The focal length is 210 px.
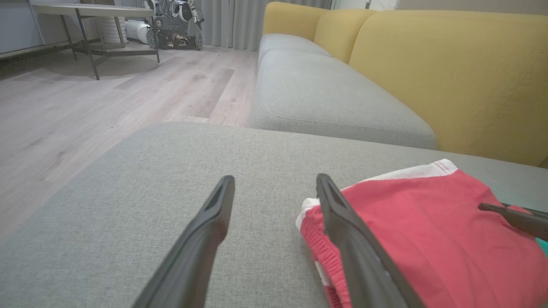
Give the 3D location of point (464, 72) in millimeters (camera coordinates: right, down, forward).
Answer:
(567, -269, 596)

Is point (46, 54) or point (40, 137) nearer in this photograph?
point (40, 137)

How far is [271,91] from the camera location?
0.681 metres

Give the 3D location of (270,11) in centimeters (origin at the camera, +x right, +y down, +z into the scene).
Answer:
(-3.6, -177.7, 241.1)

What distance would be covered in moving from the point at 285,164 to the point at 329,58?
1.213 meters

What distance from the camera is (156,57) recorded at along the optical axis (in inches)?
88.21

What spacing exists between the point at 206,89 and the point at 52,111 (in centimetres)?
92.5

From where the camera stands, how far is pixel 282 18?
7.924 feet

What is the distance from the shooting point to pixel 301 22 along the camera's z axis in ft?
7.854

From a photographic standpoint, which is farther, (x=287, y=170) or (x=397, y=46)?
(x=397, y=46)

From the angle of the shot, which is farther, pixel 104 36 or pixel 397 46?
pixel 104 36

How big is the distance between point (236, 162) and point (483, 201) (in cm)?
33.5

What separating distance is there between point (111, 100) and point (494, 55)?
174.4cm

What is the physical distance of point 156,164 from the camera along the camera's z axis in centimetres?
28.5

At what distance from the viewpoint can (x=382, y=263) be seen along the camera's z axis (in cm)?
6.1

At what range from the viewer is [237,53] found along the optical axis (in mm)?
2981

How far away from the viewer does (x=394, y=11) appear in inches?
42.89

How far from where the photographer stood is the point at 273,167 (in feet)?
0.980

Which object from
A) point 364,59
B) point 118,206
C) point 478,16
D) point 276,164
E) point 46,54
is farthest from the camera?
point 46,54

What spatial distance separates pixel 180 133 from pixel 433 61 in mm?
861

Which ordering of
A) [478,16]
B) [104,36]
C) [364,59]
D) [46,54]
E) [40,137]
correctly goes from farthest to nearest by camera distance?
[104,36], [46,54], [364,59], [40,137], [478,16]

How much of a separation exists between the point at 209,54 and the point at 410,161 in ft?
9.573

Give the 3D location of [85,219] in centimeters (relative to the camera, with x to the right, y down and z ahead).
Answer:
(-19.4, 5.8, 20.8)
